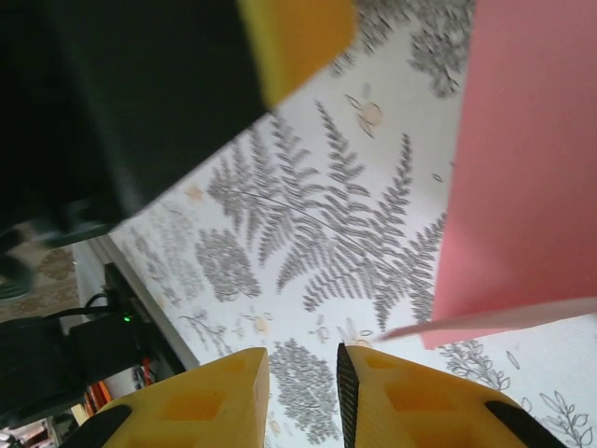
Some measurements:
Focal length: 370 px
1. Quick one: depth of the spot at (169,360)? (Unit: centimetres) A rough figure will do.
34 centimetres
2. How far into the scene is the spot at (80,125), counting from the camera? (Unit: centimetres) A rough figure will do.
7 centimetres
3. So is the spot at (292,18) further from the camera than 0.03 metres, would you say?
yes
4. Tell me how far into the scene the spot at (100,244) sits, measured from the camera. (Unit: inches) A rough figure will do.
19 inches
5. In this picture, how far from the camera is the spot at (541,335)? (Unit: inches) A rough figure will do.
4 inches
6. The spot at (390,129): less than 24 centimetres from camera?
yes
